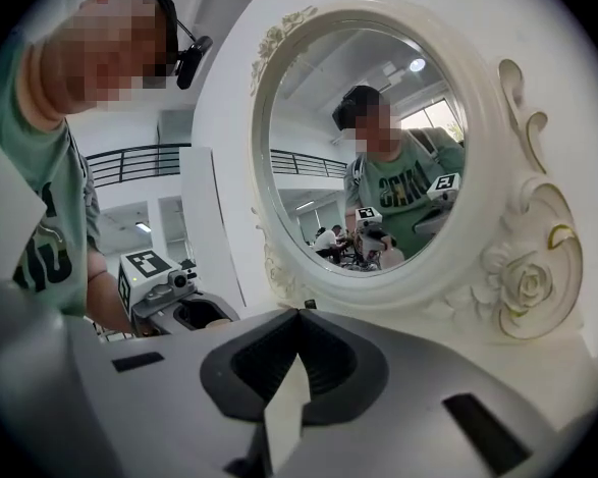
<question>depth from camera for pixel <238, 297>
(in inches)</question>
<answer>Looks like 42.6 in.</answer>
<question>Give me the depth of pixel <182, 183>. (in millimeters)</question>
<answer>I'd estimate 901 mm.</answer>
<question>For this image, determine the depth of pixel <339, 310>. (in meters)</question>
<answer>The depth is 0.286 m.</answer>
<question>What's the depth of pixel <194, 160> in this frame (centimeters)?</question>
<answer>Somewhere near 96.0 cm.</answer>
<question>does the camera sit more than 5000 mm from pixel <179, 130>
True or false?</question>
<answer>False</answer>
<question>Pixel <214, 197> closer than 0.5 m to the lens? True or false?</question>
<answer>False</answer>
